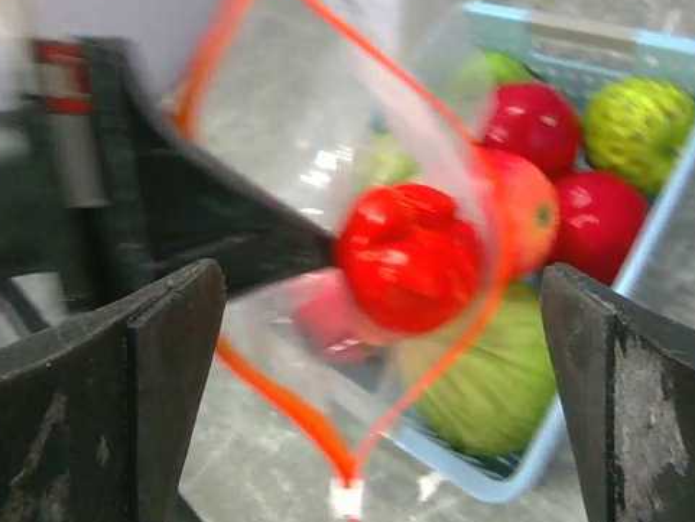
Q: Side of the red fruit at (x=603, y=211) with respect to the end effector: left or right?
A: right
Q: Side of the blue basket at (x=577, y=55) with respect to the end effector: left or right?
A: right
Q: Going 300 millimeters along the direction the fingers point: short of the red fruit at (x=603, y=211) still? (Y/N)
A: N
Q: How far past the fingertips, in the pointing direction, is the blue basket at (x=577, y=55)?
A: approx. 26.3 centimeters
